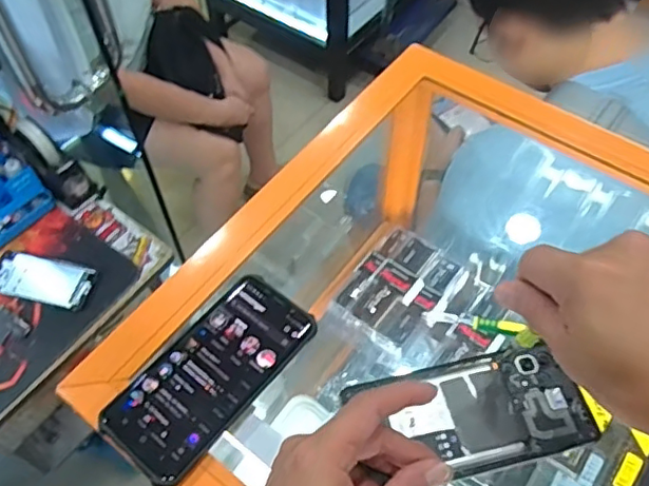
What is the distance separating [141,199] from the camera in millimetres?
1691

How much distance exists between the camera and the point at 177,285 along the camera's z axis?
0.461 meters

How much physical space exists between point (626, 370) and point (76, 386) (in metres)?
0.341

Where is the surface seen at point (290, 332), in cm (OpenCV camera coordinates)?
(-2.4, 6.4, 43.8)

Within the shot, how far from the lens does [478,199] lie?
798 millimetres

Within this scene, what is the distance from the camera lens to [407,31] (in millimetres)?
2146

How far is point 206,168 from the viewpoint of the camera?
4.765 ft

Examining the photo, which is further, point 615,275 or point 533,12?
point 533,12

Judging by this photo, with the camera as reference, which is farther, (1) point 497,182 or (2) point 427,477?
(1) point 497,182

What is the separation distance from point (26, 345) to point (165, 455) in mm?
576

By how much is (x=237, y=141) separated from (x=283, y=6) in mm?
877

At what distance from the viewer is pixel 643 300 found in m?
0.267

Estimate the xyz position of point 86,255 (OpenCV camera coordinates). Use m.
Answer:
(-0.369, 0.020, 0.947)

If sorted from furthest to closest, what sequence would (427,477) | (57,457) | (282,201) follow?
(57,457)
(282,201)
(427,477)

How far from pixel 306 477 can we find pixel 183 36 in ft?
3.798

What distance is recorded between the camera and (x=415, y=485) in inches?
13.64

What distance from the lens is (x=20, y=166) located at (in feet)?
3.096

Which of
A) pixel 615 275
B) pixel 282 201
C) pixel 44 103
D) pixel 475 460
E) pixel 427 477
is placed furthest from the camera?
pixel 44 103

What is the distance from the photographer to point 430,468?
35.4 cm

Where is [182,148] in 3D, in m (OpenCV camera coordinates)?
(-0.325, -0.217, 1.395)

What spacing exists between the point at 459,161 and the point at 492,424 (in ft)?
1.629

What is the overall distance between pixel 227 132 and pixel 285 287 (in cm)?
80.6

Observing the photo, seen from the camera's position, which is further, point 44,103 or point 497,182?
point 44,103
